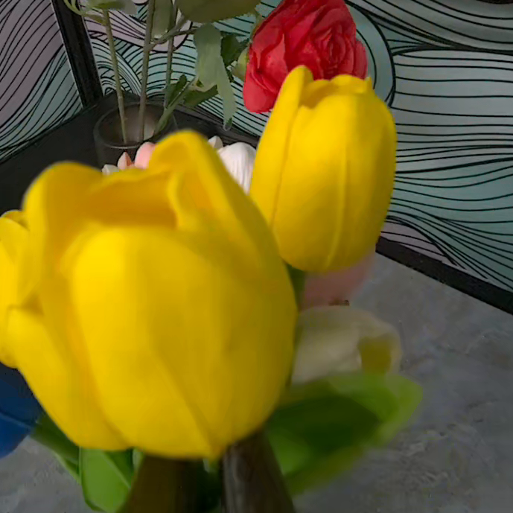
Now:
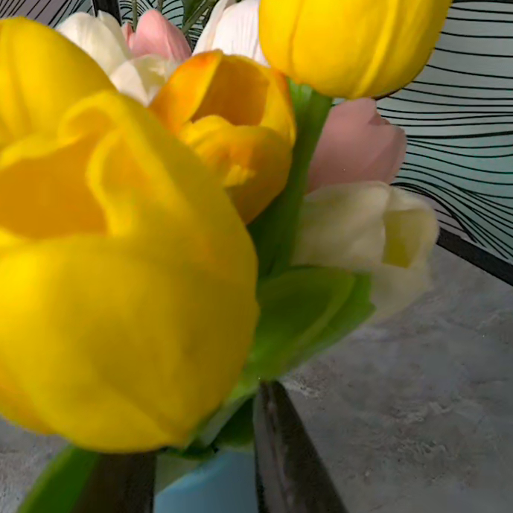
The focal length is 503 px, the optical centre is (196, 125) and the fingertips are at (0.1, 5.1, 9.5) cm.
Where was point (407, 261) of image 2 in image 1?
[383, 370]
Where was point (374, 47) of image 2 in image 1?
[330, 241]
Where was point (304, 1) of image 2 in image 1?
[277, 205]
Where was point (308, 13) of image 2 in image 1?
[280, 214]
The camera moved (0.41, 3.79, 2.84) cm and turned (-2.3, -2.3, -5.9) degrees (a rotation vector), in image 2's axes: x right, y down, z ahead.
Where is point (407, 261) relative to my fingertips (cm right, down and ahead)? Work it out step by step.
Same point in image 1: (383, 370)
Lens distortion: small, but non-square pixels can throw off triangulation
Estimated depth ~ 11.2 cm
Right of the camera ~ 4.7 cm
Down from the camera ~ 2.8 cm
Offset = (right, down, depth) - fingertips = (4.7, 2.8, 11.2) - (0.1, 5.1, 9.5) = (4.6, -2.3, 1.7) cm
Would the fingertips close on that exact spot? no
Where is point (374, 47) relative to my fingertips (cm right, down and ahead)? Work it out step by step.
Same point in image 1: (330, 241)
Lens distortion: small
With the camera's turn undone = (330, 241) rotated by (2.3, 2.3, 5.9) degrees = (339, 235)
Shift in y = 235 - 47 = 188 px
Pixels from centre = 235 - 125 = 110 px
Depth = (focal length * move down - pixels from centre * move ahead) / shift = (503 * 3.79 - 110 * 2.84) / 188 = (1906.37 - 312.4) / 188 = 1593.97 / 188 = 8.5 cm
Right of the camera = (x - centre x) * depth / focal length = (374 - 196) * 8.5 / 503 = 3.0 cm
Down from the camera = (y - centre y) * depth / focal length = (47 - 125) * 8.5 / 503 = -1.3 cm
Offset = (right, down, depth) - fingertips = (3.0, -1.3, 8.5) - (0.1, 5.1, 9.5) = (2.9, -6.4, -1.0) cm
Would the fingertips close on that exact spot? no
